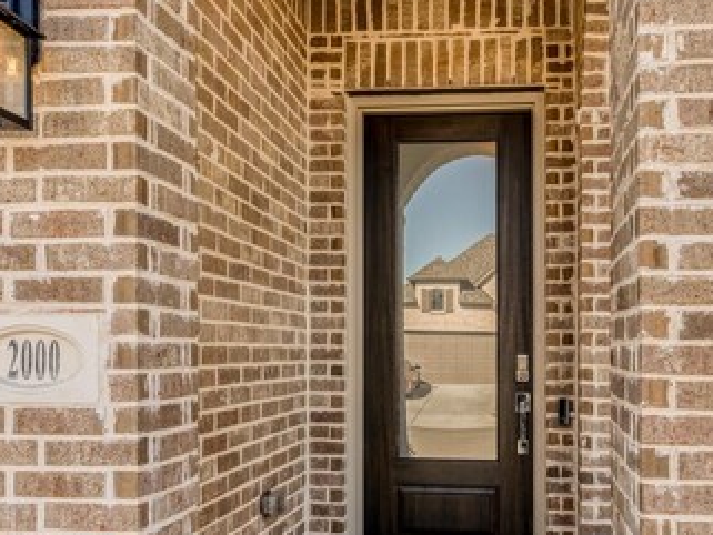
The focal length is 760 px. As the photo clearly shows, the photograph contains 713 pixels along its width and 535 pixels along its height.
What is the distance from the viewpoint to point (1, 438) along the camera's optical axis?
195cm

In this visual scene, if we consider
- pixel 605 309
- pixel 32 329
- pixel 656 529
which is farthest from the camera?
pixel 605 309

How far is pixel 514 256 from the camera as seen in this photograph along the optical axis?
396 cm

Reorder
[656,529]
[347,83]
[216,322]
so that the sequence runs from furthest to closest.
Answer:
[347,83] → [216,322] → [656,529]

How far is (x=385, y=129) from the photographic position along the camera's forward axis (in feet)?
13.7

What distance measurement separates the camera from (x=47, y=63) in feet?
6.57

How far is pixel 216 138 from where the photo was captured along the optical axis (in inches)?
118

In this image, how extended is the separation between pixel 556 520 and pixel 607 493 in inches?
15.0

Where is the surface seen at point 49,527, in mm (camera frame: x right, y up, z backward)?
(-733, -631, -1894)

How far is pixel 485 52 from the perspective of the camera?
154 inches

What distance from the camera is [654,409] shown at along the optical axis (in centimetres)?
169

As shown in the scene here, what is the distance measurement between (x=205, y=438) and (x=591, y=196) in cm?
200

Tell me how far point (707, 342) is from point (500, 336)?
88.8 inches

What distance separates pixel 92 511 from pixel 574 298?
2519 mm

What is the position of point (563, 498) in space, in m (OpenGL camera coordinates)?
(1.03, -1.15, -3.64)

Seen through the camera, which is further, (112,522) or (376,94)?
(376,94)

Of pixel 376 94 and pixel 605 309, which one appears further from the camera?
pixel 376 94

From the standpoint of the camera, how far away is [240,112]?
3.23 meters

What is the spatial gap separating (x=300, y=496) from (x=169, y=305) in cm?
210

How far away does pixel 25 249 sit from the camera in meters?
1.98

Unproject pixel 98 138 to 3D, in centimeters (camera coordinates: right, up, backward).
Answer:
(-61, 30, -196)

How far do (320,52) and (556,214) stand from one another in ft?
4.87

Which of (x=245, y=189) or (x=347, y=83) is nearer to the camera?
(x=245, y=189)
